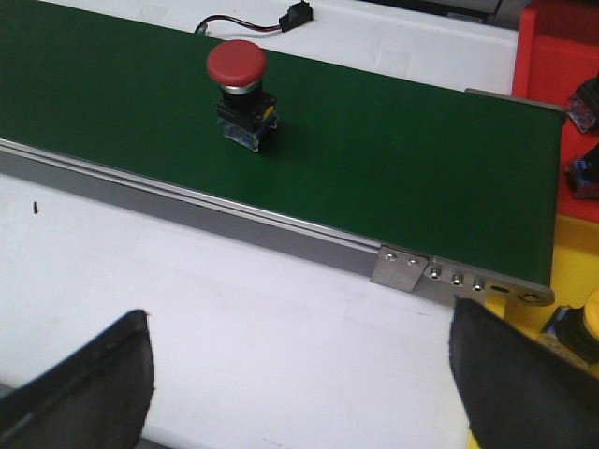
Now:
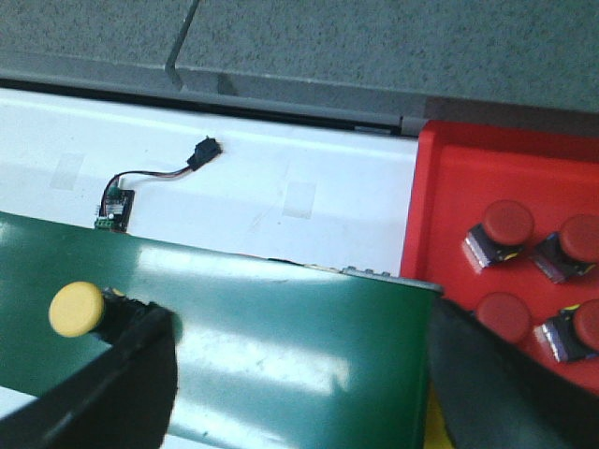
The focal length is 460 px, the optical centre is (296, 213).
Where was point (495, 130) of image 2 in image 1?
[595, 13]
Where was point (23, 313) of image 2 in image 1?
[119, 99]
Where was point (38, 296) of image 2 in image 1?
[137, 86]
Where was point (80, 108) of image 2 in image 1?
out of view
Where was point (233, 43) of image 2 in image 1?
out of view
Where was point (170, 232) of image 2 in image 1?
hidden
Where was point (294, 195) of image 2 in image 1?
[388, 61]
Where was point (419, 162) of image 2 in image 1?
[522, 37]
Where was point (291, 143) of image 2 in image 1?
[385, 19]
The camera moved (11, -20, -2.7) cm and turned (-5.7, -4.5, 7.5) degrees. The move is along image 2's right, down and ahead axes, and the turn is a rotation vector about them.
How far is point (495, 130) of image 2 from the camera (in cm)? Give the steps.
Match in image 1: (595, 13)
Lens distortion: small
Without the rotation = (595, 13) rotated by (5.7, 4.5, -7.5) degrees = (633, -103)
Shift in y = -103 - 130 = -233 px
Pixels from centre = -103 - 213 = -316 px
Depth = (focal length * move down - pixels from centre * move ahead) / shift = (460 * (-20) - (-316) * (-2.7)) / (-233) = (-9200 - 853.2) / (-233) = -10053.2 / (-233) = 43.1 cm
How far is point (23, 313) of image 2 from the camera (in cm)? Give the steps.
Match in image 1: (119, 99)
Lens distortion: small
Without the rotation = (119, 99) rotated by (5.7, 4.5, -7.5) degrees = (139, 75)
Shift in y = 75 - 313 = -238 px
Pixels from centre = 75 - 213 = -138 px
Depth = (focal length * move down - pixels from centre * move ahead) / shift = (460 * (-20) - (-138) * (-2.7)) / (-238) = (-9200 - 372.6) / (-238) = -9572.6 / (-238) = 40.2 cm
